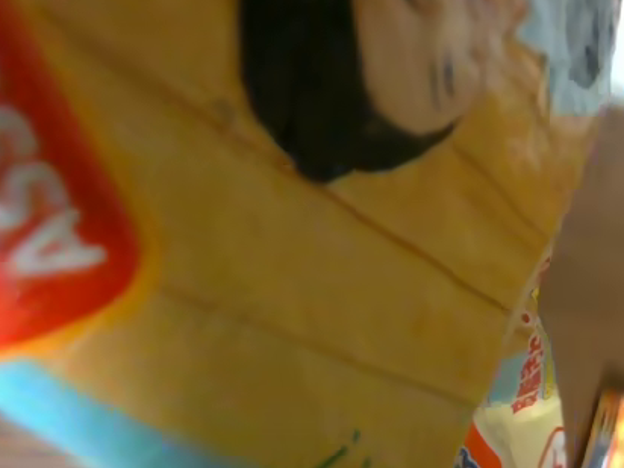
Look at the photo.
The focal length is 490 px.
* **depth at pixel (37, 447):** 10 inches.
* **pixel (591, 246) distance from viewpoint:** 13 inches.
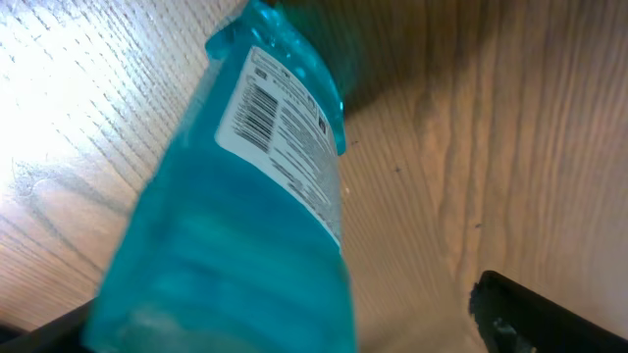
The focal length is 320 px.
* **depth at pixel (160, 23):** 6 inches.
* **pixel (504, 187) distance from viewpoint:** 9 inches.
